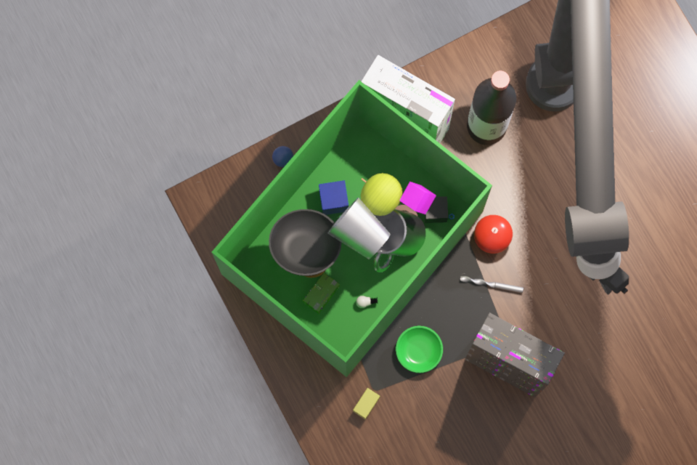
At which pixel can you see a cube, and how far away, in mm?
[333,197], 3064 mm

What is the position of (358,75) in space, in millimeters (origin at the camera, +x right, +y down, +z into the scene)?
(23, -367, 3890)

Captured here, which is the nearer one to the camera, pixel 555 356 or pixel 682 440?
pixel 555 356

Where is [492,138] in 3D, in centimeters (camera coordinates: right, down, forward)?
(26.7, -17.4, 308.9)

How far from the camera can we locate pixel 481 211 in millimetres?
3055

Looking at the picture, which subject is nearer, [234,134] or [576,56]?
[576,56]

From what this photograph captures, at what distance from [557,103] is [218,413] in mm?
1125

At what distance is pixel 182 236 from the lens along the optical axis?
150.18 inches

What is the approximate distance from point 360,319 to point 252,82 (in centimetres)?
99.6

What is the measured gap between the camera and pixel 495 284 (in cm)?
307.1

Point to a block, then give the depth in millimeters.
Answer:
[417,197], 2907 millimeters

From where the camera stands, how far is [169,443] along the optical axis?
372.0 cm

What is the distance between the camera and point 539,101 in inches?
122.78

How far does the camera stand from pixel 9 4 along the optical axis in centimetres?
392.8

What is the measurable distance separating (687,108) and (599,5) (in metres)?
0.604

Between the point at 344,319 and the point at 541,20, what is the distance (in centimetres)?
68.8

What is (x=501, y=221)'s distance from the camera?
304.5cm

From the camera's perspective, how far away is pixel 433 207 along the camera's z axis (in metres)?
3.068

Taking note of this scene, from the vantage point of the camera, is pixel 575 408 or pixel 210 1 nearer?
pixel 575 408
